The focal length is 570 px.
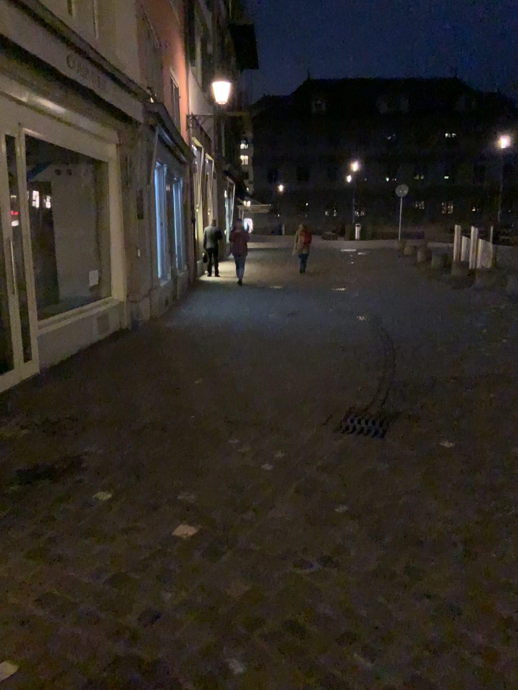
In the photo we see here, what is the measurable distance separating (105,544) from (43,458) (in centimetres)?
121

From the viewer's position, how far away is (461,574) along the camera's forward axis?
2.32 m

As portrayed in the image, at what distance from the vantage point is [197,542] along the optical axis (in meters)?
2.57

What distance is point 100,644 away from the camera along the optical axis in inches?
74.7

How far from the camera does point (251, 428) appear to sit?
4.16 meters

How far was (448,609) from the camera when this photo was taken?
6.88ft

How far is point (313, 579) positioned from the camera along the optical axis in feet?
7.47

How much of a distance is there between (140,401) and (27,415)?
0.87m

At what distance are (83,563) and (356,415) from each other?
2617 millimetres

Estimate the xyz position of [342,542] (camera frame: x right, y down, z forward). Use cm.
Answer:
(38, 92, 258)

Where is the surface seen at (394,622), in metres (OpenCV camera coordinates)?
(0.48, 1.01, 2.02)

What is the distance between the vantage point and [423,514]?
9.36ft

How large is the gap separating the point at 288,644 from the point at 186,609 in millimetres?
413

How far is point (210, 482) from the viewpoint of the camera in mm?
3215

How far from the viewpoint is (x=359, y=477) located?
10.9ft

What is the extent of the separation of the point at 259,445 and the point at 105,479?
3.50 ft

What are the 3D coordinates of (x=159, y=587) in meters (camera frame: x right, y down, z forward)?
(-0.38, 0.97, 2.22)
